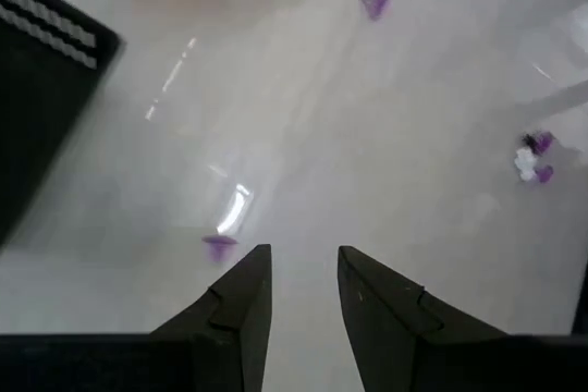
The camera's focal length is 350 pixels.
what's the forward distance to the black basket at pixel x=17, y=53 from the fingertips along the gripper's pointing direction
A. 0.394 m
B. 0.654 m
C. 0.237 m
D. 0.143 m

D. 0.143 m

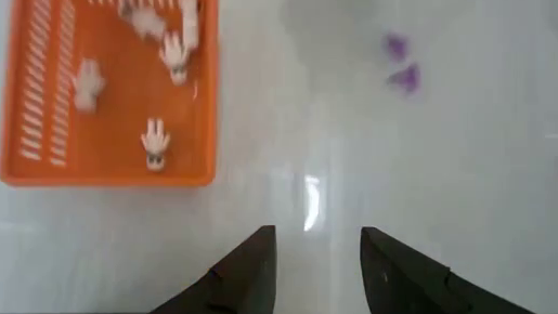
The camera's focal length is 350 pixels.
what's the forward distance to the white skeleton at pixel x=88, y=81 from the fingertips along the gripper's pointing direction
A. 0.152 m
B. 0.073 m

A. 0.152 m

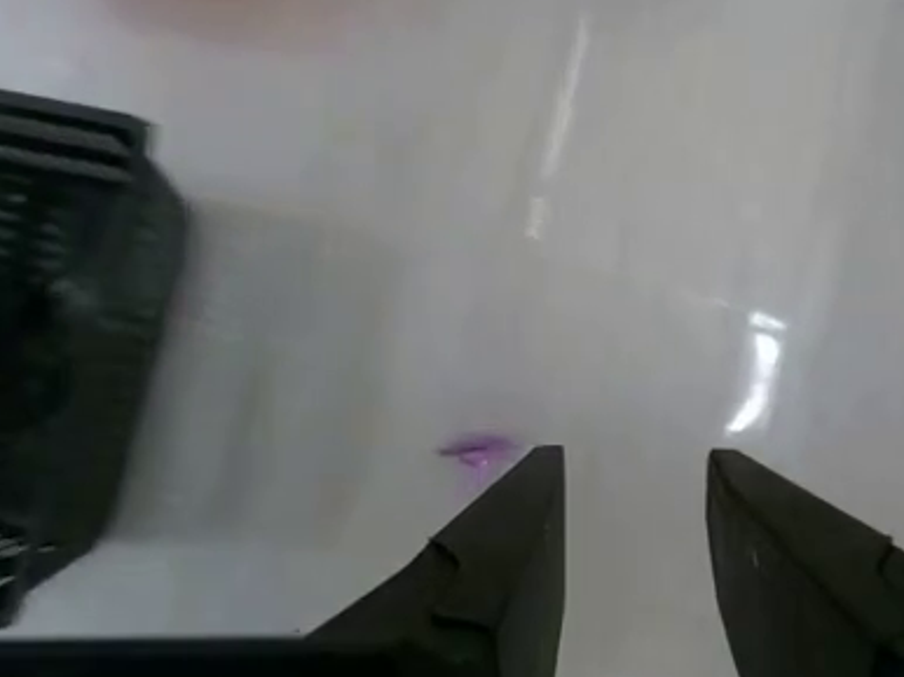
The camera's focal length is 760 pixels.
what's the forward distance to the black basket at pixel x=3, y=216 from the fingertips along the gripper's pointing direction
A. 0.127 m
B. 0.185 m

B. 0.185 m

